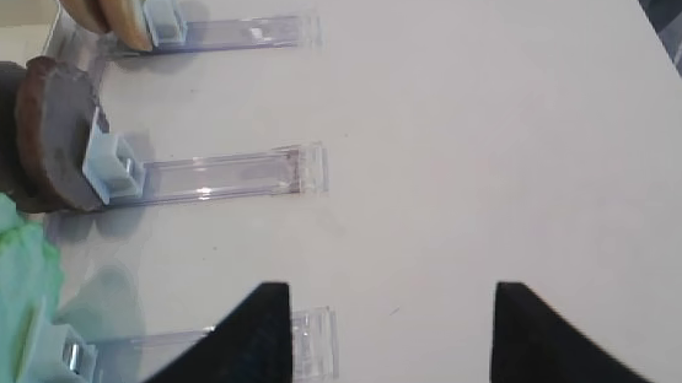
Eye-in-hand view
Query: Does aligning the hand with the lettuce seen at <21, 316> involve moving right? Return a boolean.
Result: false
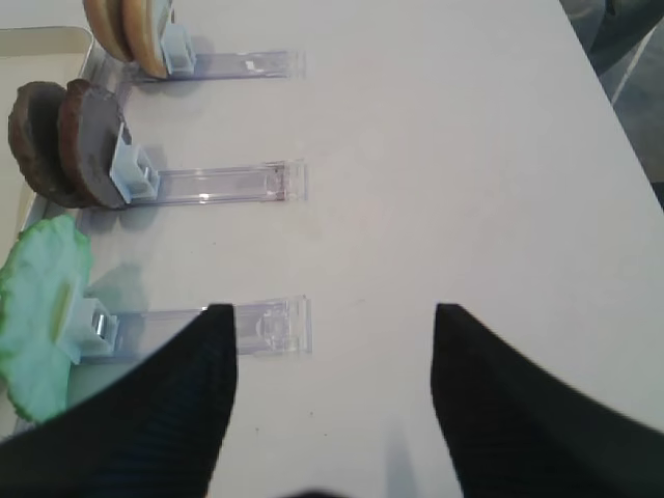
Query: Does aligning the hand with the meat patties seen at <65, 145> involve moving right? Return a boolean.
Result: false
